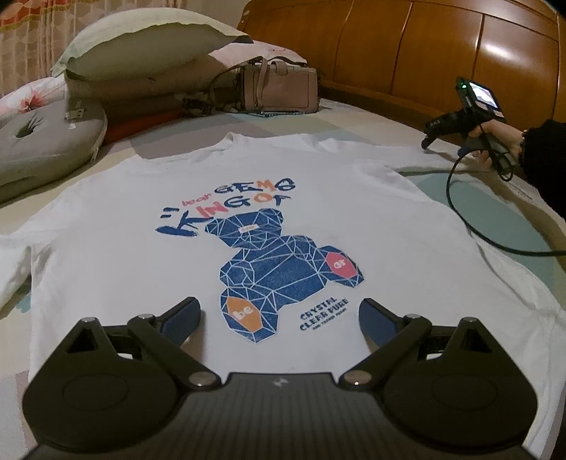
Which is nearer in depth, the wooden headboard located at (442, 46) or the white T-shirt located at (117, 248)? The white T-shirt
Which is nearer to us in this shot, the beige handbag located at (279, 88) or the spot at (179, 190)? The spot at (179, 190)
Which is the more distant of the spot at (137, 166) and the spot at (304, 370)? The spot at (137, 166)
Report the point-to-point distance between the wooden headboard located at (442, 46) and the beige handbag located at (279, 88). 51.9 cm
